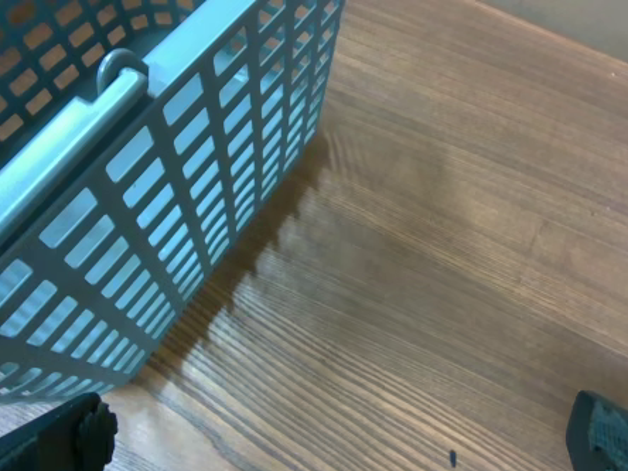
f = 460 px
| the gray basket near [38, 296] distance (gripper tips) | 15.7 centimetres |
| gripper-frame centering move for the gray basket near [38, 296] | left by 12.5 centimetres, then down by 2.7 centimetres |
